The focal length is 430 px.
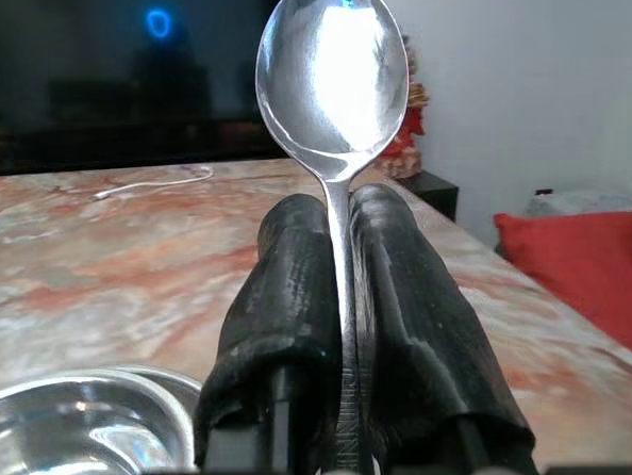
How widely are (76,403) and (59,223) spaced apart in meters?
0.428

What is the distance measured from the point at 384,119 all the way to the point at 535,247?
2.733ft

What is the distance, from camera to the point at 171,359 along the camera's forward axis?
30.4cm

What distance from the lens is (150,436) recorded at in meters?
0.199

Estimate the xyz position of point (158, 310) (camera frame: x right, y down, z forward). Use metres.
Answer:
(-0.134, 0.062, 0.363)

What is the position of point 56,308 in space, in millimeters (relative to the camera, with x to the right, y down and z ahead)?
(-224, 61, 369)

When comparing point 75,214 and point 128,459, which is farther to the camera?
point 75,214

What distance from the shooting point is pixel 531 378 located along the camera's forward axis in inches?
11.28

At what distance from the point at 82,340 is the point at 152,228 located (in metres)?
0.232

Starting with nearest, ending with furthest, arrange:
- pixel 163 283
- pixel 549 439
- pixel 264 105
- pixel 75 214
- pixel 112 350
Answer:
pixel 264 105, pixel 549 439, pixel 112 350, pixel 163 283, pixel 75 214

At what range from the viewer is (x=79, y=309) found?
0.366 metres

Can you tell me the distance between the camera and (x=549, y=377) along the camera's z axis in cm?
28.7

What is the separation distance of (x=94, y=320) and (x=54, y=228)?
0.872 feet

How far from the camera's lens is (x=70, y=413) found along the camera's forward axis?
0.213 m

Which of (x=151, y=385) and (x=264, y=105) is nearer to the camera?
(x=264, y=105)

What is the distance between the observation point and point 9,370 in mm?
296

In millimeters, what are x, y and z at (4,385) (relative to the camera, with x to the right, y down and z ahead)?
(-206, 98, 282)

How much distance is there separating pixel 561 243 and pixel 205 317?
74.9cm

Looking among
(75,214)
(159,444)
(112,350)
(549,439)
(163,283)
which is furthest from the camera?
(75,214)

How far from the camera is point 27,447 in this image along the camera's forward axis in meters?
0.203

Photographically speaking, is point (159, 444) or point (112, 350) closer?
point (159, 444)

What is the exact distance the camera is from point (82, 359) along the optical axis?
1.001 feet

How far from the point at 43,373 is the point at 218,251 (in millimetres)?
210
